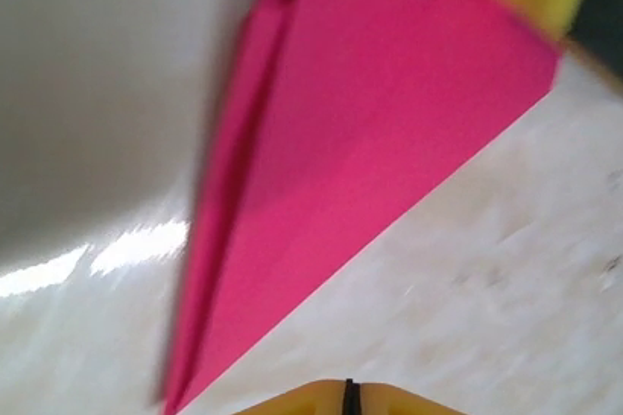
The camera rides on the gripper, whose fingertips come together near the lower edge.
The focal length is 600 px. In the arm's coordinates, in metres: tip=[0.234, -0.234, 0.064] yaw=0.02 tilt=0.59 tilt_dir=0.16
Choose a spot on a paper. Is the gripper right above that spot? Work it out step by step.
Paper: at (374, 126)
Going straight down, the gripper lands at: (228, 276)
Gap right in the picture ≈ 0.038 m
Gap up in the picture ≈ 0.029 m
Picture right, in the arm's axes = (cos(yaw), sin(yaw)) = (cos(0.02), sin(0.02)) = (1.000, 0.020)
Picture up, in the arm's axes = (-sin(yaw), cos(yaw)) = (-0.020, 1.000)
Move = gap right * picture right + gap up * picture up = 0.038 * (1.000, 0.020) + 0.029 * (-0.020, 1.000) = (0.037, 0.030) m
Target = tip + move = (0.234, -0.234) + (0.037, 0.030) = (0.271, -0.204) m
Distance to move = sqrt(0.037^2 + 0.030^2) = 0.048 m
Lined up (within 0.02 m)? 0.048 >= 0.02, so no
